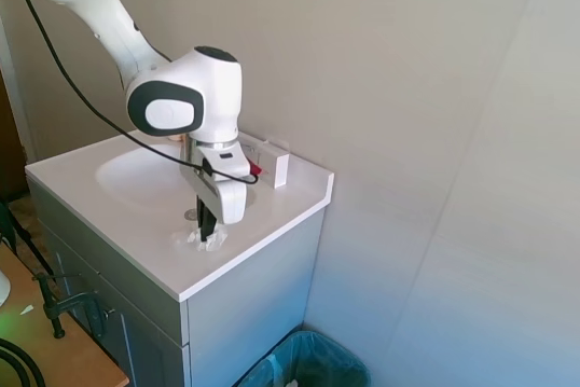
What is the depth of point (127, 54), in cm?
66.3
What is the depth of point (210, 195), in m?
0.702
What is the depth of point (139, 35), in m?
0.654
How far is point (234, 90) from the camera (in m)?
0.622
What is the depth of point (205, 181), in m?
0.713
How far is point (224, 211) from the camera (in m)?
0.665
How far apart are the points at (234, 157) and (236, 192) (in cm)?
5.4
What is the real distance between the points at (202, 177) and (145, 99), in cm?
18.1
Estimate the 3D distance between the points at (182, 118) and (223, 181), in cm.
11.4
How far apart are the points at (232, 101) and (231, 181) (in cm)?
12.0
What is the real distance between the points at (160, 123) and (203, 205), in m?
0.200
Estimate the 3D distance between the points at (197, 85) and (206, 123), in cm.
5.9
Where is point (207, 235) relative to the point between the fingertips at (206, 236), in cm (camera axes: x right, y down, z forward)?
0.3, -0.3, -1.3
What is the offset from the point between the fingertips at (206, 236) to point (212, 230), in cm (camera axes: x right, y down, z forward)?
1.3, -1.3, -1.7
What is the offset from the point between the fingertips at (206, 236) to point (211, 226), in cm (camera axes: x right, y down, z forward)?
1.2, -1.9, -2.5
